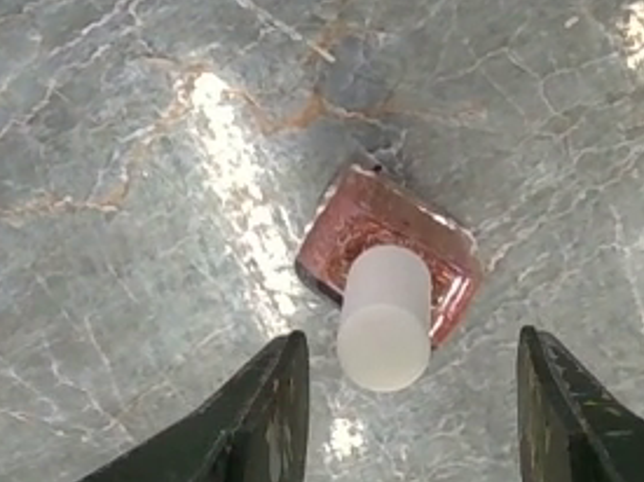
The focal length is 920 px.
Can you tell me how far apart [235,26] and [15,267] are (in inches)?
3.04

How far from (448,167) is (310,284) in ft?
0.139

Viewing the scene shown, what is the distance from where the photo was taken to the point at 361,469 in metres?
0.229

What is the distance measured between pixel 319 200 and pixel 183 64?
0.137ft

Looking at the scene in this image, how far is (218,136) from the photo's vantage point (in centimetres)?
20.8

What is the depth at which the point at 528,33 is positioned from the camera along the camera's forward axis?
0.195m

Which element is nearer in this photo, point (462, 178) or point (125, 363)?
point (462, 178)

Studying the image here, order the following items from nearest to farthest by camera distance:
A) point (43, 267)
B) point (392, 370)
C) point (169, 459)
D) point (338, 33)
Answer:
1. point (169, 459)
2. point (392, 370)
3. point (338, 33)
4. point (43, 267)

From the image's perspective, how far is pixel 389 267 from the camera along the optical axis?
0.164m

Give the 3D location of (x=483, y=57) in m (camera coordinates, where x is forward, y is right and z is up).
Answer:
(0.197, 0.035, 0.040)

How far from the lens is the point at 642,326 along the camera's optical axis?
0.694ft

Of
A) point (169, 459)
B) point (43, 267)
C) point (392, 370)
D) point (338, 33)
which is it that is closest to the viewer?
point (169, 459)

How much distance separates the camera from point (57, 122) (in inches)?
8.29

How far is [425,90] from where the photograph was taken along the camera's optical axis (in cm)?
20.0

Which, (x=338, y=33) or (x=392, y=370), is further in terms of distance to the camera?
(x=338, y=33)

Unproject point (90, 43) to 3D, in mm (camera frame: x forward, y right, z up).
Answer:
(205, -50, 43)

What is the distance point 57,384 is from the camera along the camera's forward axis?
230mm

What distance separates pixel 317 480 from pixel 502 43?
116 millimetres

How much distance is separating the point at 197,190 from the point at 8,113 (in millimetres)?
45

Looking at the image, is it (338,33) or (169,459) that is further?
(338,33)

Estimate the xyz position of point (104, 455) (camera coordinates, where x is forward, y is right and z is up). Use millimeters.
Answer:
(234, -53, -53)

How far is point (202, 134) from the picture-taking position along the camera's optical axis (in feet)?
0.683

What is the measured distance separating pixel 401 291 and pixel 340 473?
0.091 meters
